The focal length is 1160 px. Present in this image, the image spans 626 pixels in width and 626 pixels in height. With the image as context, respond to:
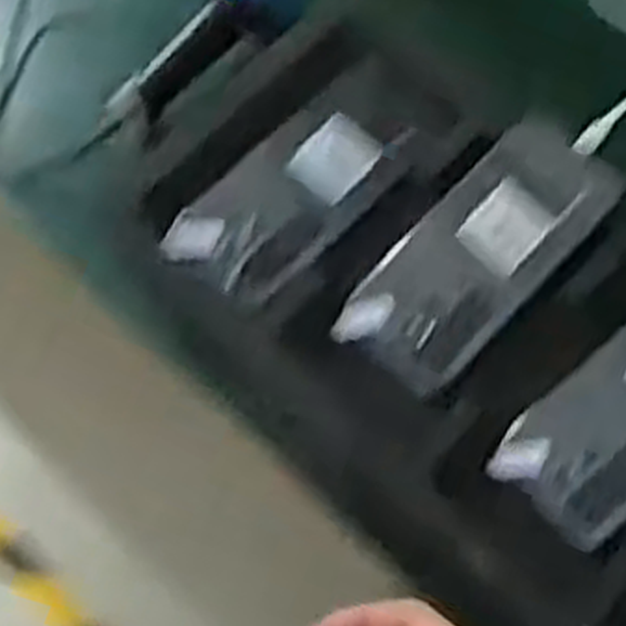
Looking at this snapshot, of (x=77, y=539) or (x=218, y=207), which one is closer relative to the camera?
(x=218, y=207)

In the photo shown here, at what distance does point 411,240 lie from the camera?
0.681 m

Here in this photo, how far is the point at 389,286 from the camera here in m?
0.675

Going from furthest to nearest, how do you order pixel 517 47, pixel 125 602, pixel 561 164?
pixel 125 602, pixel 517 47, pixel 561 164

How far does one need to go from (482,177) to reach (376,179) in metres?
0.065

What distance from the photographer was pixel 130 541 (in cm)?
158.8

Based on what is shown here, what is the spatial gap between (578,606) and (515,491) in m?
0.067

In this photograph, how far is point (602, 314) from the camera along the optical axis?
2.157ft

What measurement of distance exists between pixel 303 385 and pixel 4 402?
100.2 cm

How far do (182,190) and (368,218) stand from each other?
11.2cm

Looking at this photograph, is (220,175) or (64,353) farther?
(64,353)

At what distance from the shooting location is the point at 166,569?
157.5cm

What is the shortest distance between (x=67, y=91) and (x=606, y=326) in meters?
0.464

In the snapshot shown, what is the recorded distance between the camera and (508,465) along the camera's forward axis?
2.104 ft

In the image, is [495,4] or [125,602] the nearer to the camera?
[495,4]

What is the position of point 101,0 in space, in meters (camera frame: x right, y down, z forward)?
(-0.162, -0.239, 0.894)

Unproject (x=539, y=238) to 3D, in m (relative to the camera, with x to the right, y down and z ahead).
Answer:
(0.131, -0.043, 0.666)

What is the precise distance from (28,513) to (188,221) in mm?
976

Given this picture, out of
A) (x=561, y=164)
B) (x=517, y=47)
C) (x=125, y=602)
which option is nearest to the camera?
(x=561, y=164)

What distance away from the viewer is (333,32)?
0.715 meters

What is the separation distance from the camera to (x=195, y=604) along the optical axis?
5.117 ft

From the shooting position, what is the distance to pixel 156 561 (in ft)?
5.184

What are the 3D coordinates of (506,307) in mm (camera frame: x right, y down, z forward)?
(110, -3, 659)
